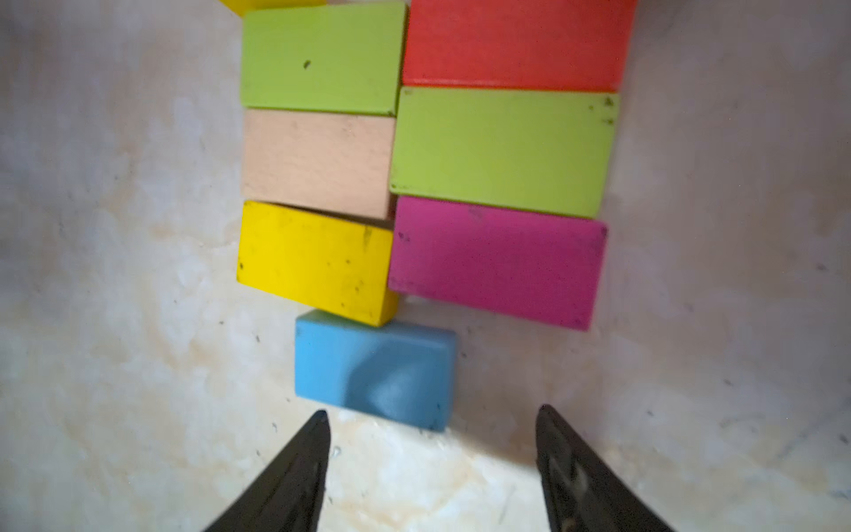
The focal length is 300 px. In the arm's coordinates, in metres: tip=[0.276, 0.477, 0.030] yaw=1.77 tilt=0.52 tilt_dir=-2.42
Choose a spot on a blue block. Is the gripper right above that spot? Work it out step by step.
Blue block: pixel (374, 368)
Spot straight below the gripper: (431, 427)
Error right in the picture ≈ -0.020 m
Error up in the picture ≈ 0.016 m
Picture right, in the arm's axes = (cos(yaw), sin(yaw)) = (cos(1.77), sin(1.77)) = (-0.198, 0.980)
Picture up, in the arm's axes = (-sin(yaw), cos(yaw)) = (-0.980, -0.198)
Move = error right * picture right + error up * picture up = -0.020 * (-0.198, 0.980) + 0.016 * (-0.980, -0.198) = (-0.012, -0.023) m
Goal = tip + move = (0.276, 0.477) + (-0.012, -0.023) = (0.264, 0.454) m
Length of the move = sqrt((-0.012)^2 + (-0.023)^2) = 0.026 m
Lined up (within 0.02 m)? 0.026 >= 0.02, so no
